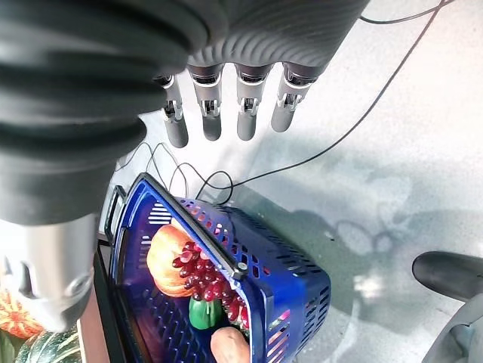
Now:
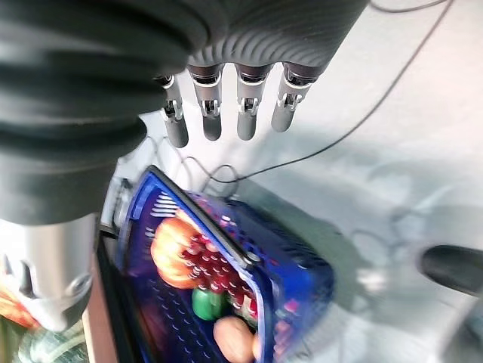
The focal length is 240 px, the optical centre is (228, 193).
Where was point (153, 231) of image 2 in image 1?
[149, 239]
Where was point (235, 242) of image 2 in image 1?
[224, 251]
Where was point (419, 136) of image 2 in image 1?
[410, 142]
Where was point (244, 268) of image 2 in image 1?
[233, 277]
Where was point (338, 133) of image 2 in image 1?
[331, 139]
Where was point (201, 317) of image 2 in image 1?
[196, 326]
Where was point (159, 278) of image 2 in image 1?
[154, 287]
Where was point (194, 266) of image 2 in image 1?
[187, 274]
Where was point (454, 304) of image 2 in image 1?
[448, 311]
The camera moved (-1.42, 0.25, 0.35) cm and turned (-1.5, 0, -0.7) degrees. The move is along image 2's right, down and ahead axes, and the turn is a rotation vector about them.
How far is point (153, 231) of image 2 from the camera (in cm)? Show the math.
Match in image 1: (149, 239)
Lens distortion: small
Without the rotation = (149, 239) rotated by (1.5, 0, 0.7) degrees = (149, 232)
Parallax in x = 149 - 153 = -4 px, too small to triangulate
Depth ≈ 61.4 cm
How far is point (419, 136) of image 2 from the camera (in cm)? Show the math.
Match in image 1: (410, 142)
Lens distortion: small
Without the rotation = (410, 142) rotated by (1.5, 0, 0.7) degrees = (412, 138)
Parallax in x = 412 - 419 = -7 px, too small to triangulate
Depth ≈ 48.8 cm
